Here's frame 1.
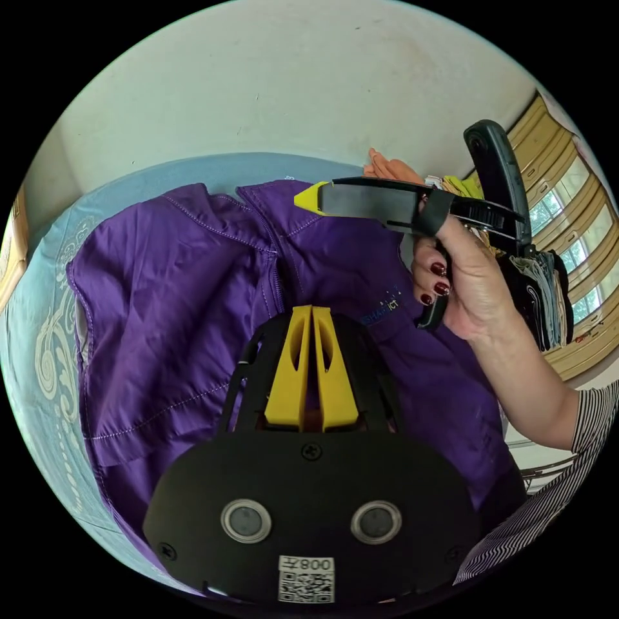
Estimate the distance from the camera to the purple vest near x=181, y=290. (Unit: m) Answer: From the lens, the purple vest near x=181, y=290 is about 0.144 meters away.
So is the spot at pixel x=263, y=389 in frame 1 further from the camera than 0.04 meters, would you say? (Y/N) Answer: Y
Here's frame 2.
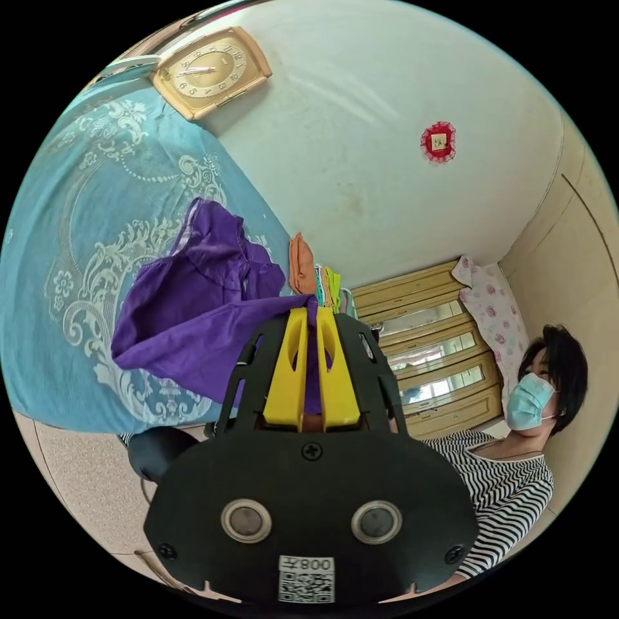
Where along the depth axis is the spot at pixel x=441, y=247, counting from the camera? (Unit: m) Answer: From the look of it, the spot at pixel x=441, y=247 is 1.647 meters from the camera.
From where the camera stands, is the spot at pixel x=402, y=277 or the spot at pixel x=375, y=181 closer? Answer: Of the spot at pixel x=402, y=277 and the spot at pixel x=375, y=181, the camera is closer to the spot at pixel x=375, y=181.
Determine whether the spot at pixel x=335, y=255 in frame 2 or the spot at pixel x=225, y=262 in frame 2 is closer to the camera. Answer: Looking at the spot at pixel x=335, y=255 in frame 2 and the spot at pixel x=225, y=262 in frame 2, the camera sits closer to the spot at pixel x=225, y=262 in frame 2.
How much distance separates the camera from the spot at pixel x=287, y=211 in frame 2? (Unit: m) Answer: Looking through the camera, the spot at pixel x=287, y=211 in frame 2 is about 1.073 meters away.
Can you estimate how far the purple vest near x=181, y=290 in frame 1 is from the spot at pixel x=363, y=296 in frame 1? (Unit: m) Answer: A straight line from the spot at pixel x=363, y=296 in frame 1 to the purple vest near x=181, y=290 in frame 1 would be 0.213 meters long.
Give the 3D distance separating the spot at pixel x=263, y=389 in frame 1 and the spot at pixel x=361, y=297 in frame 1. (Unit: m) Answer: The 3D distance between the spot at pixel x=263, y=389 in frame 1 and the spot at pixel x=361, y=297 in frame 1 comes to 0.193 meters.
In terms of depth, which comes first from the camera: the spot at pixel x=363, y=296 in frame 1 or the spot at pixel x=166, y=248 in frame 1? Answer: Of the spot at pixel x=363, y=296 in frame 1 and the spot at pixel x=166, y=248 in frame 1, the camera is closer to the spot at pixel x=166, y=248 in frame 1.
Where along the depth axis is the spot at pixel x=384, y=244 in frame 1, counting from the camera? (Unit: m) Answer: The photo places the spot at pixel x=384, y=244 in frame 1 at a depth of 0.283 meters.
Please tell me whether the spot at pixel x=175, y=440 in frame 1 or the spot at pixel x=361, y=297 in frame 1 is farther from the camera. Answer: Ranking the spot at pixel x=175, y=440 in frame 1 and the spot at pixel x=361, y=297 in frame 1 by depth, the farther comes out as the spot at pixel x=361, y=297 in frame 1.
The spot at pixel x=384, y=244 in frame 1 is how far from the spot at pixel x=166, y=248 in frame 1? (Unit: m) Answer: The spot at pixel x=166, y=248 in frame 1 and the spot at pixel x=384, y=244 in frame 1 sit about 0.317 meters from each other.
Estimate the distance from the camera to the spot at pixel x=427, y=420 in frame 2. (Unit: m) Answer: Seen from the camera, the spot at pixel x=427, y=420 in frame 2 lies at a depth of 1.563 meters.
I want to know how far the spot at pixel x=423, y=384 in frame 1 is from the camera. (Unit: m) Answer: From the lens, the spot at pixel x=423, y=384 in frame 1 is about 0.219 meters away.
